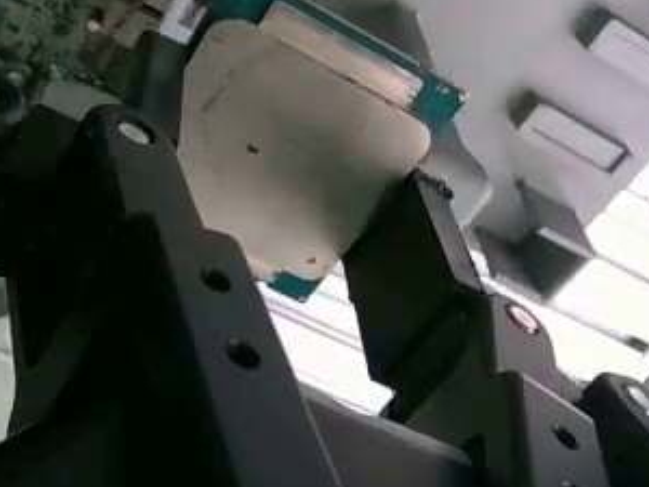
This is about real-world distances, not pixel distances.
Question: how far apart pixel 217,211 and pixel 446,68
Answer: 26.7 cm

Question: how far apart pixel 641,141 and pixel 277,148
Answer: 32.3 cm

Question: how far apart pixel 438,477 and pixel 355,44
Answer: 7.4 cm

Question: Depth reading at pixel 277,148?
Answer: 14.7 cm

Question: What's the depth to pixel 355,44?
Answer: 14.0 cm

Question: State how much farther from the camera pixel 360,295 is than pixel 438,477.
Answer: 6.1 cm

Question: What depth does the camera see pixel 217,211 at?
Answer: 15.4 cm

